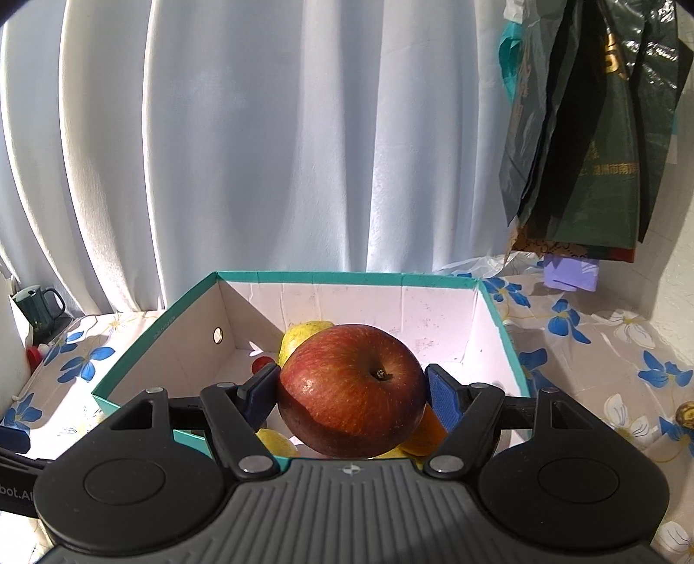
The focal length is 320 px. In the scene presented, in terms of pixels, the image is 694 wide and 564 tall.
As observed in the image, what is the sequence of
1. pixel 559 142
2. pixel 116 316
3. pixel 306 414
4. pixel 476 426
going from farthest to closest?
pixel 116 316 > pixel 559 142 > pixel 306 414 > pixel 476 426

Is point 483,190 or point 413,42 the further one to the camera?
point 483,190

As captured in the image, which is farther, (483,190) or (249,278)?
(483,190)

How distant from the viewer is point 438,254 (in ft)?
1.780

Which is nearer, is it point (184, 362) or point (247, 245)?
point (184, 362)

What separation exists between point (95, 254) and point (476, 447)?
1.864 ft

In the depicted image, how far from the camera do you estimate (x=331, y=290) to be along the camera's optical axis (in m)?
0.330

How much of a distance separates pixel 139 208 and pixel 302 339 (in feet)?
1.080

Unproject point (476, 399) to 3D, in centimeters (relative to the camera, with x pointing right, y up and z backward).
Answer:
(3.6, -3.1, -8.4)

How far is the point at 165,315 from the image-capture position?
262 millimetres

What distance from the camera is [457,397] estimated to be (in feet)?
0.316

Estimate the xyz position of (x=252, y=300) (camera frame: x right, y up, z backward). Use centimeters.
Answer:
(-10.9, -0.9, -34.8)

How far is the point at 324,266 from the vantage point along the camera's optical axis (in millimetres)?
531

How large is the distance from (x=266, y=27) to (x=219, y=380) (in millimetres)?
467

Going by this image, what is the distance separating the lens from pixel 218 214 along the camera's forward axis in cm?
44.0

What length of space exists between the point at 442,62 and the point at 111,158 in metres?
0.501

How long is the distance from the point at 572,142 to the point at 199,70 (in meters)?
0.463

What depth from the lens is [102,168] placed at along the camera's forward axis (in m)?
0.345

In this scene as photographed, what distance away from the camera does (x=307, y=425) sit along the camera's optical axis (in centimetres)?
10.8

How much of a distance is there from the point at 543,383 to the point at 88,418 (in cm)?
51.9

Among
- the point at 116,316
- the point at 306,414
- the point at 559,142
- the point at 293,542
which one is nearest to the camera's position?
the point at 293,542

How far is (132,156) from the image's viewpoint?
1.171 ft

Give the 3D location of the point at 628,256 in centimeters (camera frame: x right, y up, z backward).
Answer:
(31.2, 4.0, -26.2)
